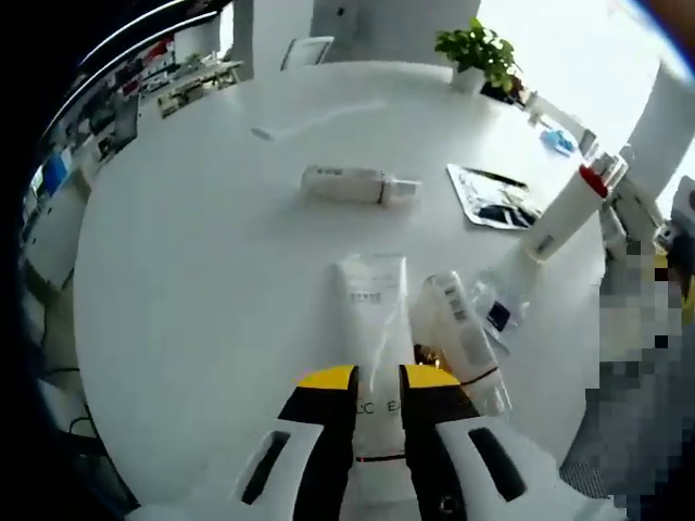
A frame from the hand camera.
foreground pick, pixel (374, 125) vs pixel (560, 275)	pixel (560, 275)
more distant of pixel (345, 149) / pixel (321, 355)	pixel (345, 149)
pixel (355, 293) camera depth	0.161 m
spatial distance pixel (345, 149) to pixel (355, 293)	0.221 m
